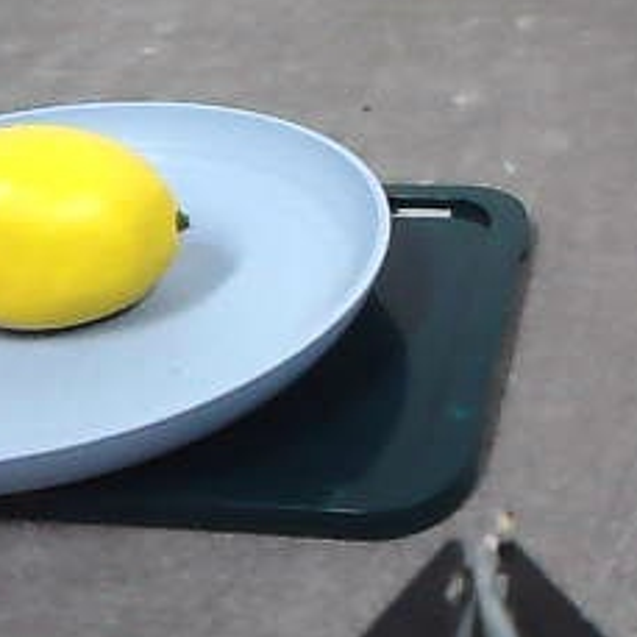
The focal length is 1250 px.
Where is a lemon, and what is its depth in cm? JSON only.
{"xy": [20, 223], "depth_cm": 32.9}
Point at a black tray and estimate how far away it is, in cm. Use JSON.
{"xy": [365, 452], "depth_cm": 31.7}
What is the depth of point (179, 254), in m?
0.389
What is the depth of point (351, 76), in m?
0.524
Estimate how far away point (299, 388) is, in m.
0.341
